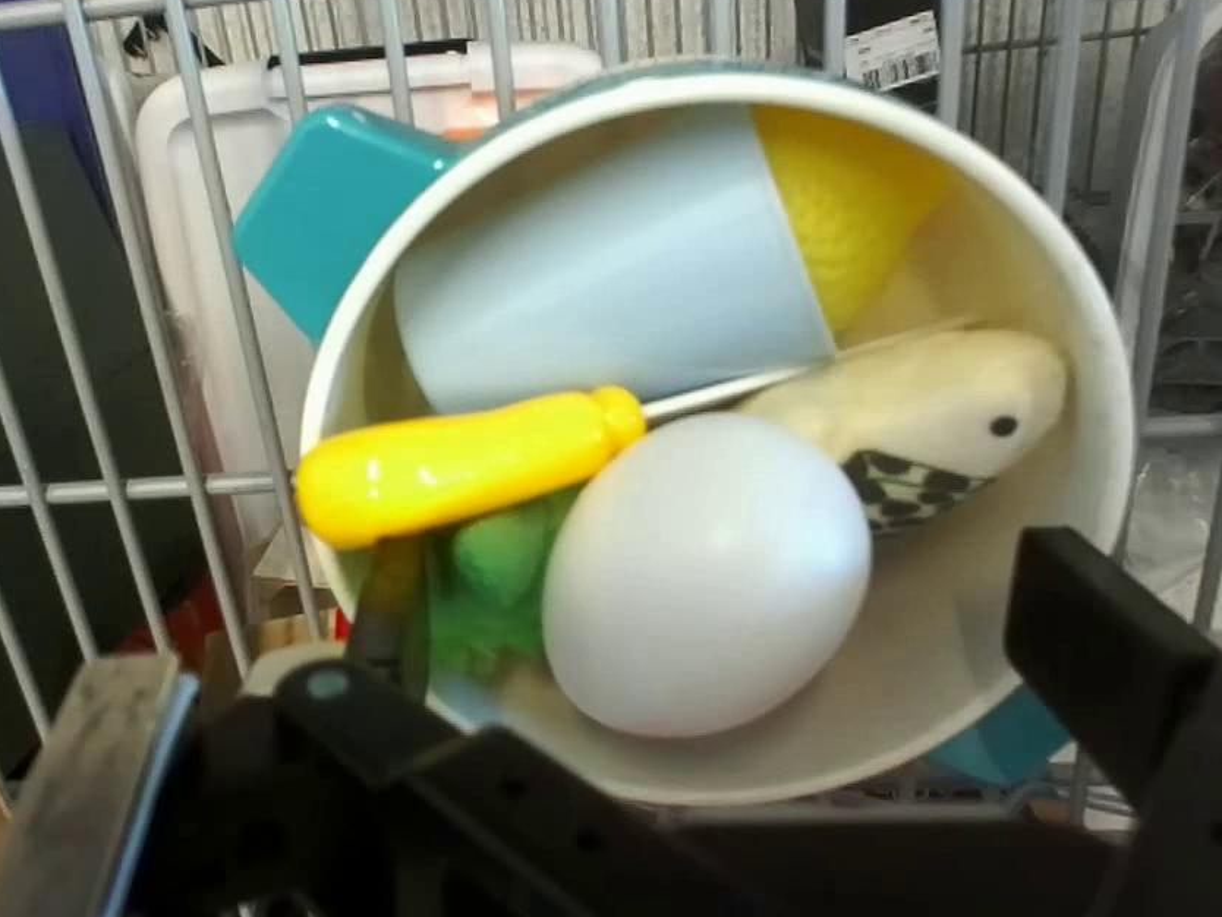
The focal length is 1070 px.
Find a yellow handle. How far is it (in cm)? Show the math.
Position in the image: (409, 476)
Edge pixels: (300, 504), (640, 414)
Apparent size = √((640 - 300)² + (504 - 414)²) = 352 px
True size ≈ 5.4 cm
Distance from the camera = focal length · true size / apparent size = 1070 · 5.4 / 352 = 16.4 cm
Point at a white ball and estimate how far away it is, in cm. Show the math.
Position in the image: (709, 557)
Edge pixels: (576, 704), (824, 456)
Apparent size = √((824 - 576)² + (704 - 456)²) = 351 px
True size ≈ 5.2 cm
Distance from the camera = focal length · true size / apparent size = 1070 · 5.2 / 351 = 15.9 cm
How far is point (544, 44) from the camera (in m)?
0.584
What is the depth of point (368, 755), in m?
0.101
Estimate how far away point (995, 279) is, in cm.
15.9
